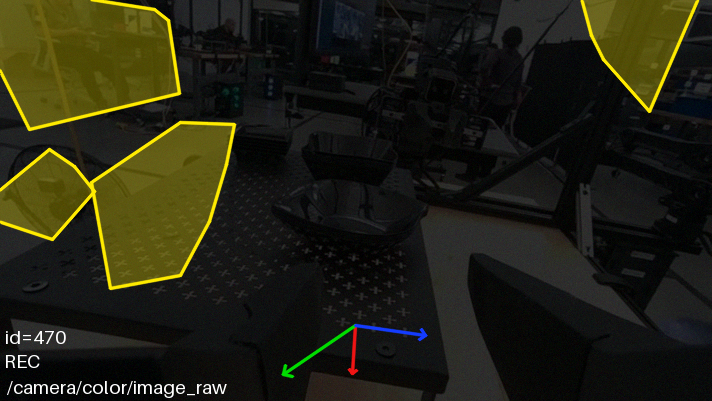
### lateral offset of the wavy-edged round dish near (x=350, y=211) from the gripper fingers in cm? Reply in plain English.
Relative to the jaws, the side-to-side position of the wavy-edged round dish near (x=350, y=211) is 1.7 cm left.

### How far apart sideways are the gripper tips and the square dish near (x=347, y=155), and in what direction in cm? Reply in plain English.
The off-center distance of the square dish near (x=347, y=155) from the gripper centerline is 2.2 cm left.

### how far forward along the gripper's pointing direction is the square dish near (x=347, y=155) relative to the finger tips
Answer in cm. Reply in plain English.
The approach depth from the fingertips to the square dish near (x=347, y=155) is about 23.8 cm.

